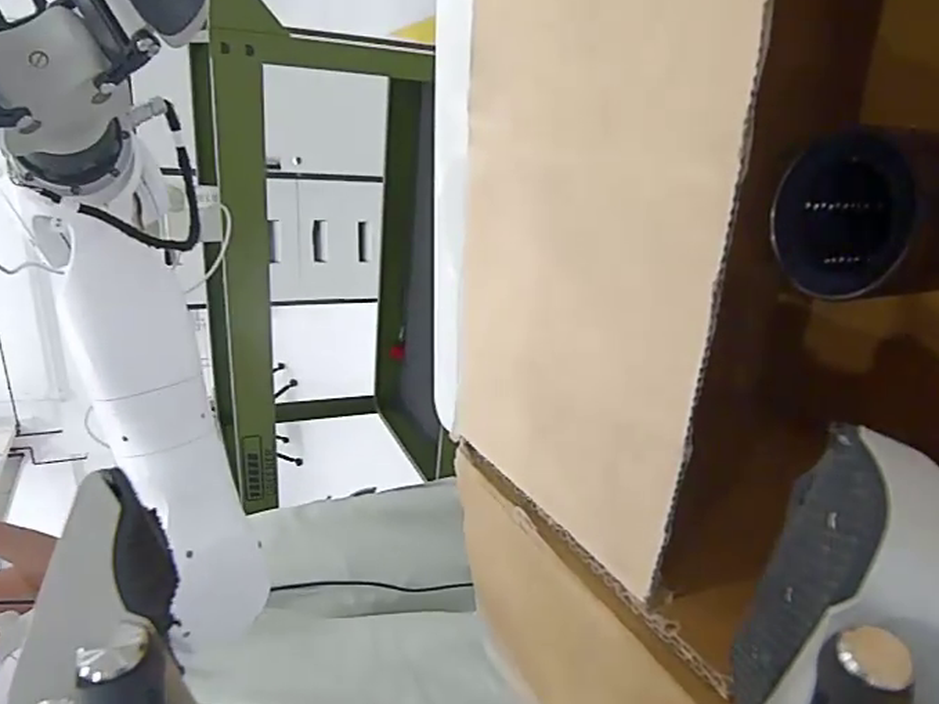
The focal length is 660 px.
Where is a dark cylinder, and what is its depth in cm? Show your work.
Position in the image: (876, 212)
Opposite edges: (905, 129), (905, 293)
Size in the image = 293 - 129 = 164 px
Physical size ≈ 4.7 cm
Distance from the camera = focal length × physical size / size in the image = 660 × 4.7 / 164 = 18.9 cm
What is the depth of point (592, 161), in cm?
16.8
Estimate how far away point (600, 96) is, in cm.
16.0
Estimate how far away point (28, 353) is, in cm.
612.3
